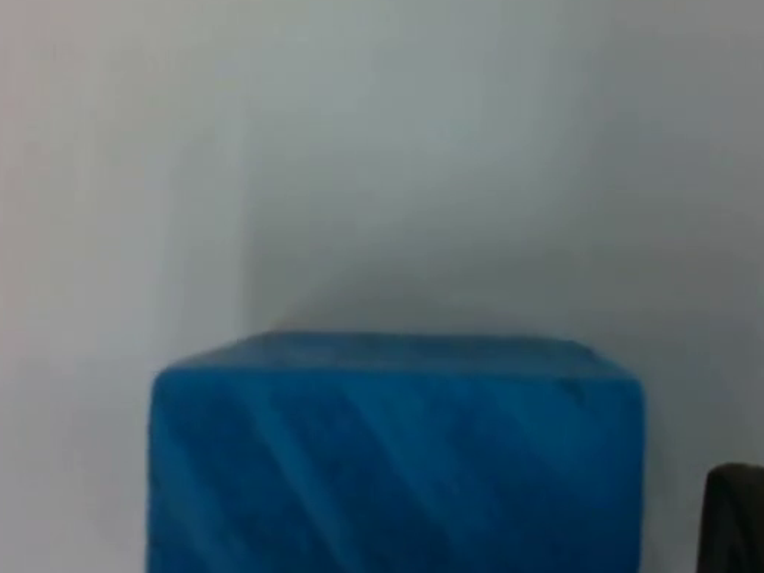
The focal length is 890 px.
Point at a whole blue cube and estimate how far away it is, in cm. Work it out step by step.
Position in the image: (336, 473)
Endpoints: (149, 473), (641, 473)
Apparent span = 641 - 149 = 492 px
True span: about 4.9 cm
Distance = focal length * true span / apparent span = 890 * 4.9 / 492 = 8.9 cm
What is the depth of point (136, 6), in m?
0.142
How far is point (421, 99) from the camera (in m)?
0.140
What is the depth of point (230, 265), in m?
0.142
